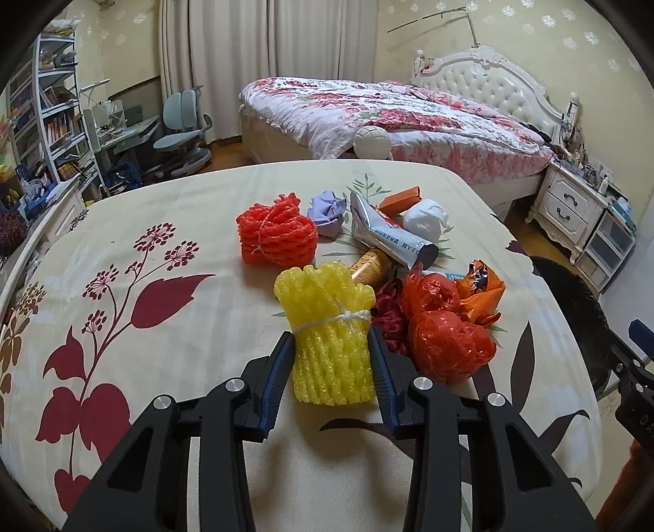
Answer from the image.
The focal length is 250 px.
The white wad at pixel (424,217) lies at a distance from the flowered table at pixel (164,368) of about 23.1 centimeters.
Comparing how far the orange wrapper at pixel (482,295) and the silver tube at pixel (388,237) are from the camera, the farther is the silver tube.
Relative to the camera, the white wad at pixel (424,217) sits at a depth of 19.3 centimeters.
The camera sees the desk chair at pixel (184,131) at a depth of 178.5 centimeters.
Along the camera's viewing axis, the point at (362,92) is 110.2 centimeters out.
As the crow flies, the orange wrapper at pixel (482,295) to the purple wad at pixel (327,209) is 16.0 centimeters.
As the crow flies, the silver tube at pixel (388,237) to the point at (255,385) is 13.2 centimeters.
